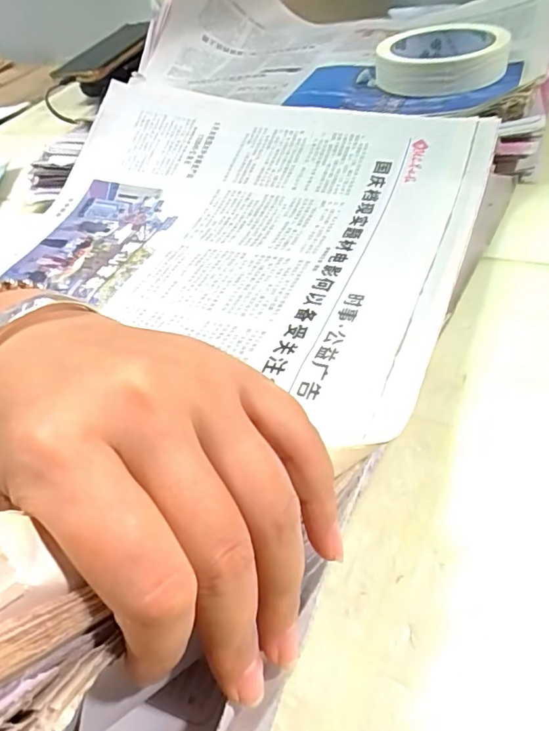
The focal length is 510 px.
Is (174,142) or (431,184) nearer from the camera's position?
(431,184)

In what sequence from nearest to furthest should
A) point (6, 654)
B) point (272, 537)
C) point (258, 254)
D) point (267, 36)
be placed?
point (6, 654), point (272, 537), point (258, 254), point (267, 36)

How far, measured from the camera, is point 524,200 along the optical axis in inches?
12.68

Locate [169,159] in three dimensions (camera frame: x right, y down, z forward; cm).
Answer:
(-7.8, -15.1, 37.5)

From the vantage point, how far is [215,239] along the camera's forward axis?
0.316 metres

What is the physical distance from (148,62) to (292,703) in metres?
0.606

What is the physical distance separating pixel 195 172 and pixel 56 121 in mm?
333

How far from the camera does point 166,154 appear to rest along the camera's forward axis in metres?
0.377

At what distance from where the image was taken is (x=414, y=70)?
38.4 centimetres

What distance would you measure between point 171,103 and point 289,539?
36.1 cm

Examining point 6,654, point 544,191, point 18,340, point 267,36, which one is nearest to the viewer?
point 6,654

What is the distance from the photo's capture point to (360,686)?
0.161m

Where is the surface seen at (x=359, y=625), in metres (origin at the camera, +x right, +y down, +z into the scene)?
(0.029, 0.089, 0.174)

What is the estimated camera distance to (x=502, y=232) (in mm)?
305

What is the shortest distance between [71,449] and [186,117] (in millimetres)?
338

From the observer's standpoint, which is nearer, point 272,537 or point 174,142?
point 272,537

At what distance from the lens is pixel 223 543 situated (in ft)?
0.399

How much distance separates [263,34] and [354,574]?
0.618 meters

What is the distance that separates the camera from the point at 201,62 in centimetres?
56.3

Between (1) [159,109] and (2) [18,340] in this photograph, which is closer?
(2) [18,340]

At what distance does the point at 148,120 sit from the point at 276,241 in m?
0.176

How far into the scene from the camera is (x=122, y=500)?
0.111m

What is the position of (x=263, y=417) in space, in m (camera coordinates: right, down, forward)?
(-0.003, 0.015, 0.148)
